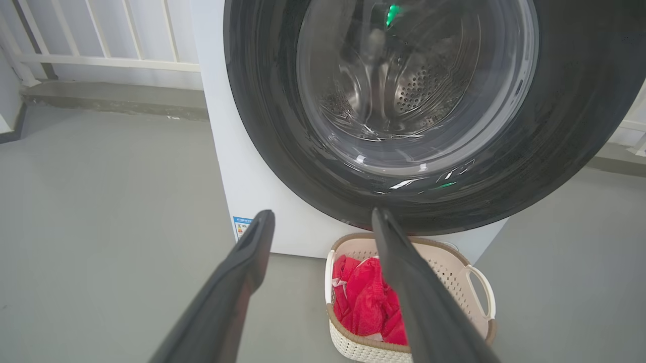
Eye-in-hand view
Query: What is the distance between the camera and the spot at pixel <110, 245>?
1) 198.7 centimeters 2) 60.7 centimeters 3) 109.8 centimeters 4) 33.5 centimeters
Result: 2
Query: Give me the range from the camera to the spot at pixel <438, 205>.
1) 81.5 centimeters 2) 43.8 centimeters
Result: 2
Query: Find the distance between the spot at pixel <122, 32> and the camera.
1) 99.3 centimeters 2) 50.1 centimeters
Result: 1
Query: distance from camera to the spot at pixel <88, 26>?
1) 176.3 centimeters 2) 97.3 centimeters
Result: 2
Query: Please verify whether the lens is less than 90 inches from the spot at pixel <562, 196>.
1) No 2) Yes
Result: 2
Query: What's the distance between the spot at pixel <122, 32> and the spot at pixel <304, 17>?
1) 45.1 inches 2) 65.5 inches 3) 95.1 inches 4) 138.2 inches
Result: 1
